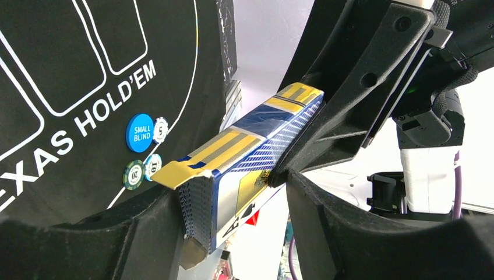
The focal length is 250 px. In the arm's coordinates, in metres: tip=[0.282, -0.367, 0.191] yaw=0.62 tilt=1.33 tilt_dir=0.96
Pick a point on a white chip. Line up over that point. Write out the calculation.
White chip: pixel (160, 122)
Where the gripper would land: (17, 135)
Offset right in the image ≈ 0.174 m
Offset up in the image ≈ -0.075 m (measured parallel to the ground, though from here the point appears above the landing spot)
Image right, in the arm's axes = (cos(yaw), sin(yaw)) = (cos(0.62), sin(0.62)) = (0.814, 0.581)
Image up, in the arm's axes = (-sin(yaw), cos(yaw)) = (-0.581, 0.814)
Move = offset right × image right + offset up × image up = 0.174 × (0.814, 0.581) + (-0.075) × (-0.581, 0.814) = (0.185, 0.040) m
Goal = tip + move = (0.282, -0.367) + (0.185, 0.040) = (0.467, -0.327) m
Distance to move = √(0.185² + 0.040²) = 0.189 m
Lined up before moving (within 0.02 m)? 0.189 ≥ 0.02, so no
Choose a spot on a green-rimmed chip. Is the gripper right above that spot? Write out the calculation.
Green-rimmed chip: pixel (134, 169)
Where the gripper would land: (17, 135)
Offset right in the image ≈ 0.104 m
Offset up in the image ≈ -0.109 m
Image right, in the arm's axes = (cos(yaw), sin(yaw)) = (cos(0.62), sin(0.62)) = (0.814, 0.581)
Image up, in the arm's axes = (-sin(yaw), cos(yaw)) = (-0.581, 0.814)
Move = offset right × image right + offset up × image up = 0.104 × (0.814, 0.581) + (-0.109) × (-0.581, 0.814) = (0.148, -0.028) m
Goal = tip + move = (0.282, -0.367) + (0.148, -0.028) = (0.430, -0.395) m
Distance to move = √(0.148² + (-0.028)²) = 0.151 m
Lined up (within 0.02 m)? 0.151 ≥ 0.02, so no
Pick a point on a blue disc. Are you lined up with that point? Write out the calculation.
Blue disc: pixel (139, 132)
Where the gripper would land: (17, 135)
Offset right in the image ≈ 0.124 m
Offset up in the image ≈ -0.064 m
Image right, in the arm's axes = (cos(yaw), sin(yaw)) = (cos(0.62), sin(0.62)) = (0.814, 0.581)
Image up, in the arm's axes = (-sin(yaw), cos(yaw)) = (-0.581, 0.814)
Move = offset right × image right + offset up × image up = 0.124 × (0.814, 0.581) + (-0.064) × (-0.581, 0.814) = (0.138, 0.020) m
Goal = tip + move = (0.282, -0.367) + (0.138, 0.020) = (0.420, -0.347) m
Distance to move = √(0.138² + 0.020²) = 0.139 m
Lined up (within 0.02 m)? 0.139 ≥ 0.02, so no
